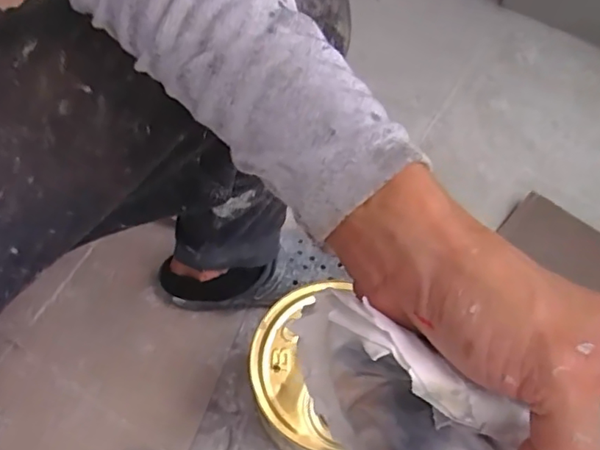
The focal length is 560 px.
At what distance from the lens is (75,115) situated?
348 millimetres

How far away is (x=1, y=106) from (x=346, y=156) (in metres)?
0.260

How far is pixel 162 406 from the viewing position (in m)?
0.679

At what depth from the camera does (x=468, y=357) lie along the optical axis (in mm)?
190

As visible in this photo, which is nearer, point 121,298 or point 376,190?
point 376,190

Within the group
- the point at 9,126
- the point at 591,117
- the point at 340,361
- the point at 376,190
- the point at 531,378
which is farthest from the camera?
the point at 591,117

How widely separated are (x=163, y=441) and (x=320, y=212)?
1.749 ft

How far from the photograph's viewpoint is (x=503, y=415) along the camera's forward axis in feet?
0.685

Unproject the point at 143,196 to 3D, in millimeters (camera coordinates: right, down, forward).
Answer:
(-112, -20, 397)

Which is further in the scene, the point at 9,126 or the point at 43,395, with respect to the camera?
the point at 43,395

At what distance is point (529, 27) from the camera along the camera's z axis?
0.933 m

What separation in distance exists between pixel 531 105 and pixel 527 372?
2.603 ft

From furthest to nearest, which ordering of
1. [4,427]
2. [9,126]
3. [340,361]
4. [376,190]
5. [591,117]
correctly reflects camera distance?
[591,117] → [4,427] → [9,126] → [340,361] → [376,190]

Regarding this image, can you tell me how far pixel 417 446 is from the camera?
209 mm

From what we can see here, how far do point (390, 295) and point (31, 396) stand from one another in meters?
0.612

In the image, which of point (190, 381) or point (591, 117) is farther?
point (591, 117)

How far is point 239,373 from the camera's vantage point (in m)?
0.696

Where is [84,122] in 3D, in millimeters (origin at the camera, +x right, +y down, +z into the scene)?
(-135, -63, 349)

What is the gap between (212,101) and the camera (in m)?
0.256

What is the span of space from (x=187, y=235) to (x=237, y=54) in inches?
13.18

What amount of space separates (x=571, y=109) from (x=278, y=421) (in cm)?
67.0

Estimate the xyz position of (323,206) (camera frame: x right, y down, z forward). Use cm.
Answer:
(0.9, -0.7, 22.7)

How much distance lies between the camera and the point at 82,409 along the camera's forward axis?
2.187 ft
